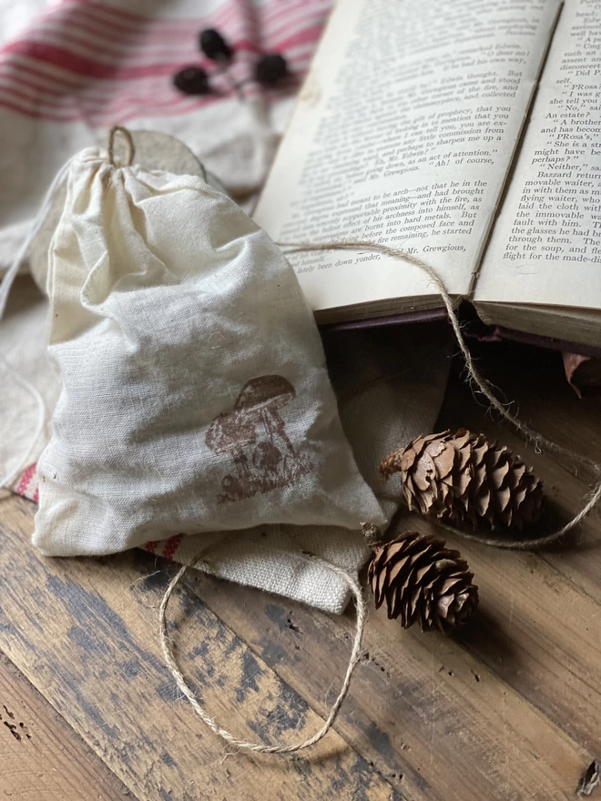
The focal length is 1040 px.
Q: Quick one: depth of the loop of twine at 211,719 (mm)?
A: ~314 mm
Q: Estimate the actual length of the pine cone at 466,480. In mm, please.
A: ~50 mm
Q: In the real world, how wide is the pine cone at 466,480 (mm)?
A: ~28 mm
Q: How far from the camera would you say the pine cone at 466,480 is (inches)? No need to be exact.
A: ~13 in
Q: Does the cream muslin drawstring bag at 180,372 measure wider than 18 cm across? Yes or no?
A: No
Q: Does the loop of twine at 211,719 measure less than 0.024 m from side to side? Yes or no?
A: No
